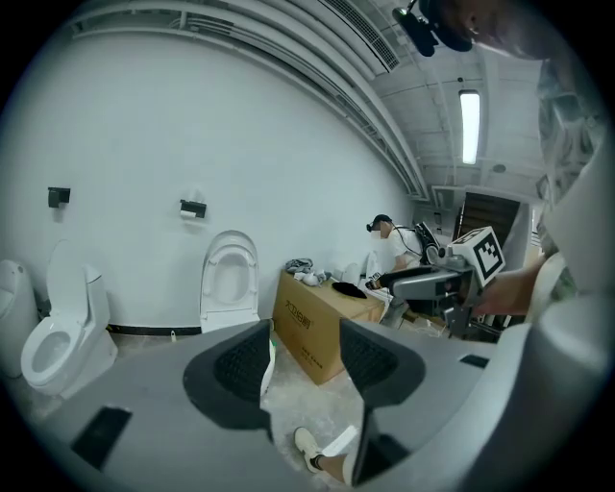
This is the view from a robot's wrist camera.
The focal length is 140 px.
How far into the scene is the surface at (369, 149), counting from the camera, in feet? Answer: Approx. 6.4 feet
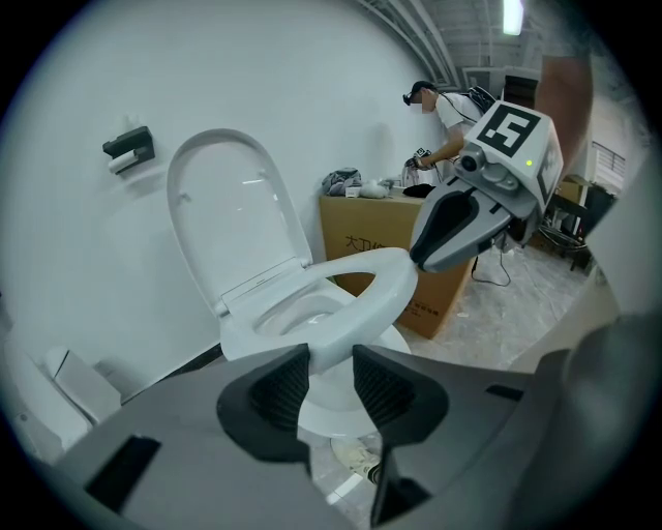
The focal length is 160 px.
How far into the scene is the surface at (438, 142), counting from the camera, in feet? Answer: Approx. 7.1 feet
